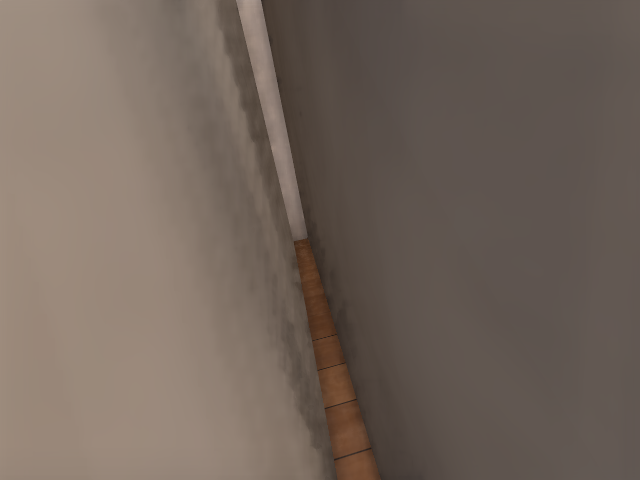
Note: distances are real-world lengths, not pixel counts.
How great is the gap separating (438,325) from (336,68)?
0.866 ft

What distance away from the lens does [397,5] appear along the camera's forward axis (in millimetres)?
124

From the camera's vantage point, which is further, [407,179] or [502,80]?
[407,179]

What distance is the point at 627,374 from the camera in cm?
6.3

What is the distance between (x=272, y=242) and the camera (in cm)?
36.4

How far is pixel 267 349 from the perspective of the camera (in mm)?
174

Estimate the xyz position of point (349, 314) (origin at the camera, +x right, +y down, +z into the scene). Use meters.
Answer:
(0.070, 0.177, 0.545)

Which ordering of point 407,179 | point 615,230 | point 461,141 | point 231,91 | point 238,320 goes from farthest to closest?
point 231,91, point 407,179, point 238,320, point 461,141, point 615,230

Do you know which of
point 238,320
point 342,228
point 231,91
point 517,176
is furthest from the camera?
point 342,228

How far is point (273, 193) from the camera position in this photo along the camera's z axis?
2.183 ft

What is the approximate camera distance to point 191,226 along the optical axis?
0.093m

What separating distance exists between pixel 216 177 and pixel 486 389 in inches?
7.60

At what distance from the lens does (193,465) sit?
62 millimetres

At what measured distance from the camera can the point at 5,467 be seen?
2.8 centimetres

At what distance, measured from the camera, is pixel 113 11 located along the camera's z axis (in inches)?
2.84

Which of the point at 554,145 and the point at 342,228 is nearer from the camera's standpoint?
the point at 554,145

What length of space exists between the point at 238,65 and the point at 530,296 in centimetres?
58.5

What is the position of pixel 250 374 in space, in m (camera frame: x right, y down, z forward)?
(-0.037, 0.072, 0.123)

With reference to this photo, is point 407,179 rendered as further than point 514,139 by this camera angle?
Yes

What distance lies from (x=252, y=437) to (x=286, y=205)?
1636mm

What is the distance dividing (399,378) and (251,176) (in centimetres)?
30.4

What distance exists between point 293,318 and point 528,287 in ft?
1.270

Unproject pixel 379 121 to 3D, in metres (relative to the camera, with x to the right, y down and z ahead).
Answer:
(0.045, -0.090, 0.174)
